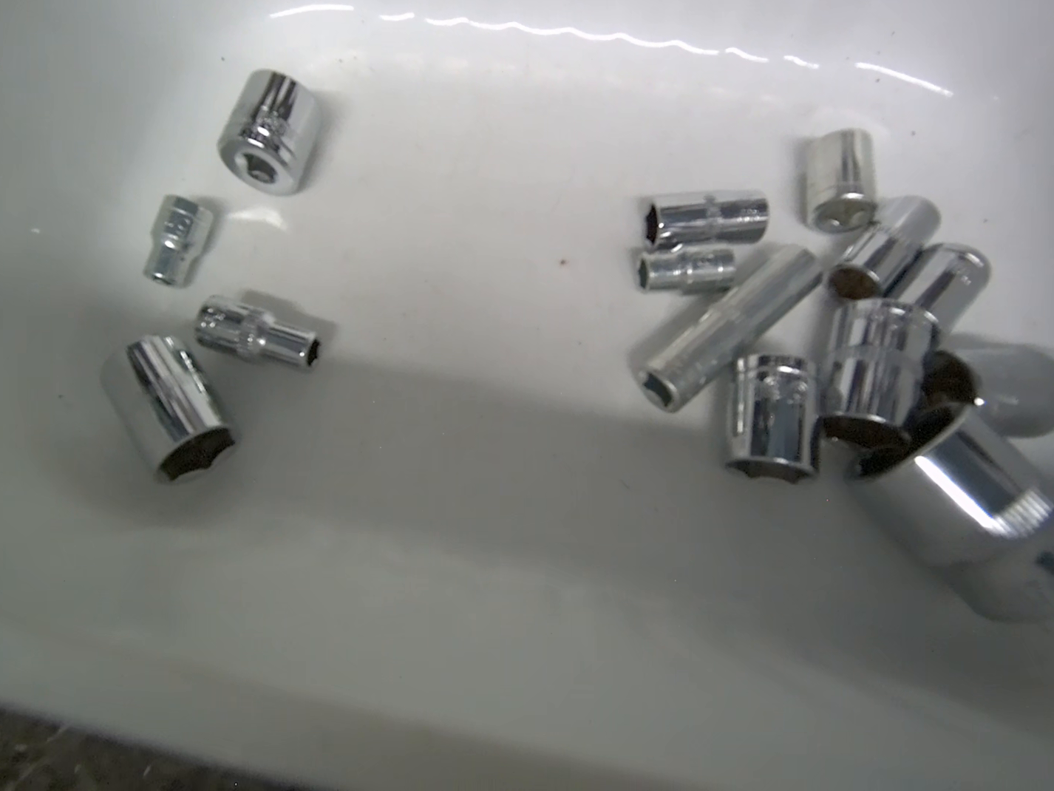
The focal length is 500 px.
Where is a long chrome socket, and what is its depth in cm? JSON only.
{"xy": [680, 370], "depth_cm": 10.4}
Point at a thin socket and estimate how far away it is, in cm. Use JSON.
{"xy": [695, 268], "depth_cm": 11.0}
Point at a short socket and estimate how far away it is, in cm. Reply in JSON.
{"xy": [276, 120], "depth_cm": 12.1}
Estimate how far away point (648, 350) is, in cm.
11.0
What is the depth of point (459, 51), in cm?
13.7
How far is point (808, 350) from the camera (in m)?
0.107
